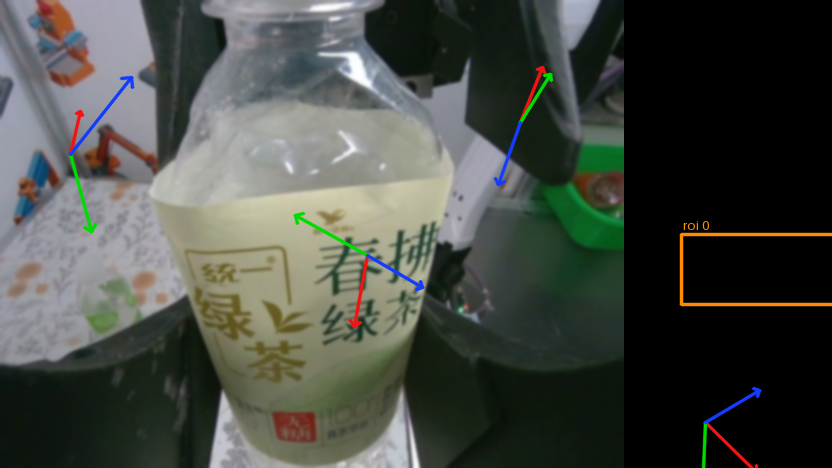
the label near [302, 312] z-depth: 3.2 inches
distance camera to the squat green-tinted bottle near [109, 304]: 19.1 inches
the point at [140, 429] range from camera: 2.7 inches
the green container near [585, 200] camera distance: 28.9 inches
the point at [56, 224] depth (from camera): 29.1 inches
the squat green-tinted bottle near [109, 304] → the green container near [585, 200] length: 33.2 inches
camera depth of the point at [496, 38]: 4.5 inches
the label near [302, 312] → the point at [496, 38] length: 3.9 inches
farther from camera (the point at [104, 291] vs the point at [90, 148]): The point at [90, 148]
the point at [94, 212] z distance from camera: 30.3 inches
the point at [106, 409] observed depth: 2.3 inches
